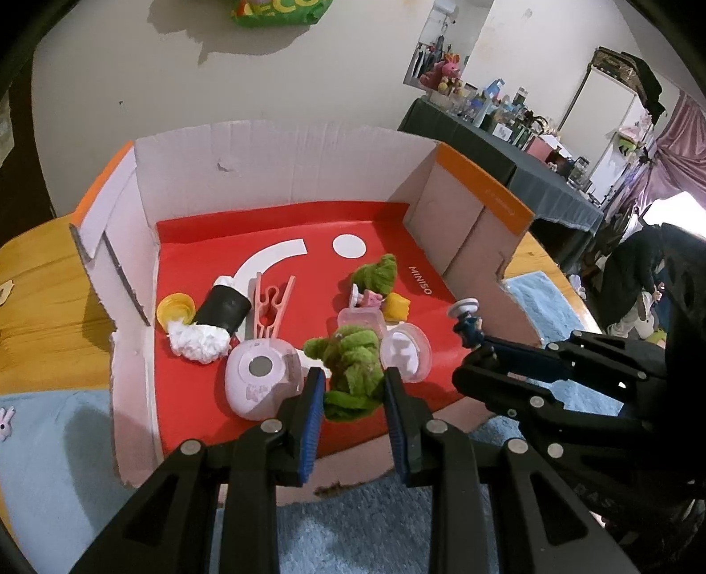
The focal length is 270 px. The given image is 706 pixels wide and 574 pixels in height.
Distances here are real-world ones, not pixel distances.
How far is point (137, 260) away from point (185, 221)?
0.063m

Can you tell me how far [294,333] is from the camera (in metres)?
0.186

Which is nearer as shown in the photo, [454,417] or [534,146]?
[454,417]

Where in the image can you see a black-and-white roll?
(215, 322)

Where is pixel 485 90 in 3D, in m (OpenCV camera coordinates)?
(0.667, -1.019, 1.005)

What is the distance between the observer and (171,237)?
0.203m

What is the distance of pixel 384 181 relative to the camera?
0.257 m

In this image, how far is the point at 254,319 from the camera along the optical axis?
172 millimetres

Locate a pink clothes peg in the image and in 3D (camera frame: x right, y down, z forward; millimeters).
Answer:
(271, 304), at (-57, 12, 185)

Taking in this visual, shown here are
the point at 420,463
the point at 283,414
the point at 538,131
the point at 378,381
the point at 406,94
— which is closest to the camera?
the point at 420,463

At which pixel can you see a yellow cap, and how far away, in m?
(175,309), 0.164 m

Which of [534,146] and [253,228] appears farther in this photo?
[534,146]

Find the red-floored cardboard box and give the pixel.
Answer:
[282,171]

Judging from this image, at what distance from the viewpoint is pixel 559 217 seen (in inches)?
39.28

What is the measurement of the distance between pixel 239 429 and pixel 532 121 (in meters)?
1.873

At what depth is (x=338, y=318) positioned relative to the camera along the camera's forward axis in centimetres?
19.4

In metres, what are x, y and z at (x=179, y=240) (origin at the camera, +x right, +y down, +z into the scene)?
(-0.156, -0.044, 0.209)

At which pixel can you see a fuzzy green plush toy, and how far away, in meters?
(351, 371), 0.107 meters

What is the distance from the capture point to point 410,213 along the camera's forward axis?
29.6 centimetres

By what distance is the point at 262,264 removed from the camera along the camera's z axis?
22.1 centimetres

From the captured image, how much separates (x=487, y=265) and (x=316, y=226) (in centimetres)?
16.5

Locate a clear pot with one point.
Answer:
[360, 320]

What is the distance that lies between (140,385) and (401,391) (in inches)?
5.94
